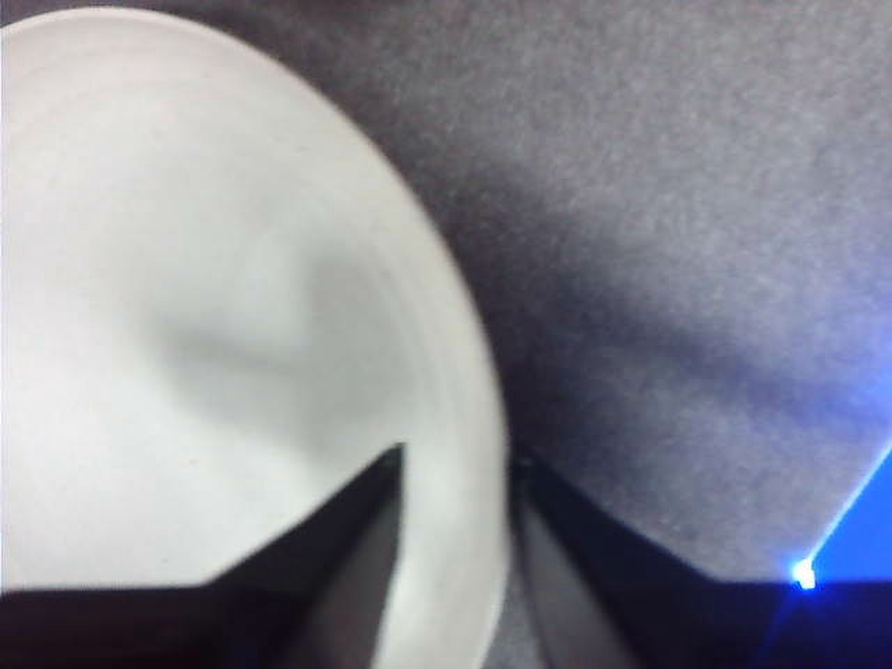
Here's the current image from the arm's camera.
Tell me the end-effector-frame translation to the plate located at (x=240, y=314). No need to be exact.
Left by 5 centimeters, up by 2 centimeters and forward by 4 centimeters.
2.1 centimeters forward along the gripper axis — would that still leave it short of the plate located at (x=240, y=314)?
Yes.
